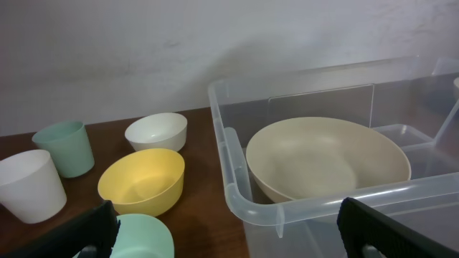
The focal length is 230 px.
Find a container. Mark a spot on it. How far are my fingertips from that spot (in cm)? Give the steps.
Where the fingertips would meet: at (228, 211), depth ~ 9.5 cm
Container: at (32, 193), depth ~ 30.3 cm
Ahead = object depth - fingertip depth = 30.3 - 9.5 = 20.8 cm
Right of the fingertips ~ -26.0 cm
Down from the fingertips ~ 5.1 cm
Total distance = sqrt(ahead**2 + right**2 + down**2) = sqrt(20.8**2 + (-26.0)**2 + 5.1**2) = 33.7 cm
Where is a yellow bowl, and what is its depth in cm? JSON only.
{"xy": [140, 182], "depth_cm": 37.3}
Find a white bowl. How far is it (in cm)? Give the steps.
Location: (156, 131)
Edge pixels: (125, 131), (186, 131)
Size in the image = 186 - 125 = 61 px
Physical size ~ 12.1 cm
Distance = focal length * physical size / size in the image = 230 * 12.1 / 61 = 45.6 cm
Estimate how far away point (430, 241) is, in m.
0.06
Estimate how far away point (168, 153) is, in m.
0.37
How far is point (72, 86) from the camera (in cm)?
56.8
